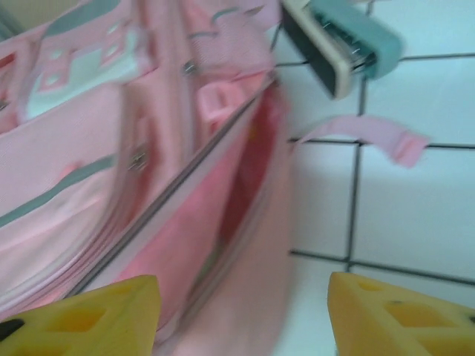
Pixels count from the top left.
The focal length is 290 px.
- TCP delta to the grey-teal stapler: right: 9.1cm, up: 6.5cm, forward: 22.1cm
